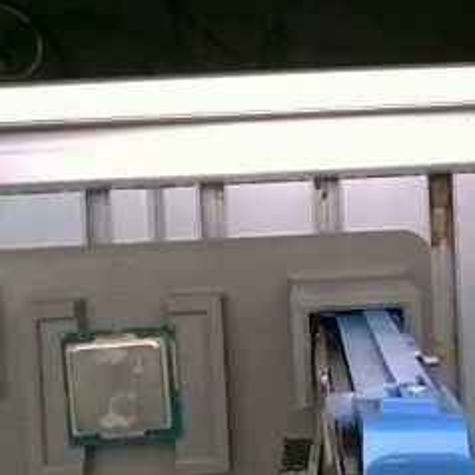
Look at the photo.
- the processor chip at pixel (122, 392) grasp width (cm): 3.4
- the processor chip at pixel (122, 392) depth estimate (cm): 25.3
